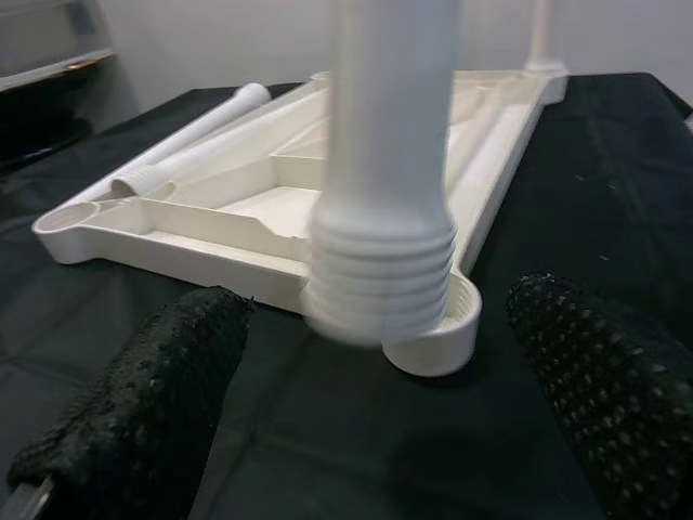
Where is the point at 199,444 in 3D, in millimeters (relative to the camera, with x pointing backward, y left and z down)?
(-72, 24, 31)

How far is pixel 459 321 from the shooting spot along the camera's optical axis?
0.205m

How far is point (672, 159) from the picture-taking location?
0.361 m

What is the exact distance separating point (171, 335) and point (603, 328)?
7.0 centimetres

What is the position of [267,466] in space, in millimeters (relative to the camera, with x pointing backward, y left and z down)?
(-195, 36, 93)

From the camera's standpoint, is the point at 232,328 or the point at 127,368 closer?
the point at 127,368

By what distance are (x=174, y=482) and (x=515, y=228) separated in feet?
0.960

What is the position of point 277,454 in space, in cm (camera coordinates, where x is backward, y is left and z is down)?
(-19.9, 3.2, 9.0)

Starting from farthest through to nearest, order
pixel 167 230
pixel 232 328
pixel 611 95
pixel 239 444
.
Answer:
1. pixel 611 95
2. pixel 167 230
3. pixel 239 444
4. pixel 232 328

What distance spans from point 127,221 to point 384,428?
0.933 feet

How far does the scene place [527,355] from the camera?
94 millimetres

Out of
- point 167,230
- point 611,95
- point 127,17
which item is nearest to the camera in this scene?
point 167,230

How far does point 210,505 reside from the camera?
0.604ft

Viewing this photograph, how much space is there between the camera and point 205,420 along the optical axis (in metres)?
0.074

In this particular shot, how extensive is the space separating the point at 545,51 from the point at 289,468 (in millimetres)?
586

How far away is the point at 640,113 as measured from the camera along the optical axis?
0.458m

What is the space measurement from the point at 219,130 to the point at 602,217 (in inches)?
17.08

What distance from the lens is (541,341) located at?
0.289ft

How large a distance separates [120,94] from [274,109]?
565 millimetres

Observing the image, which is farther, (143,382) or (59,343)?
(59,343)

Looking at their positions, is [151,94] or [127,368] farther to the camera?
[151,94]

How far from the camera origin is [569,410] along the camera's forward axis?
3.08 inches

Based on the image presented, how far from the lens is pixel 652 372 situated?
0.061 meters
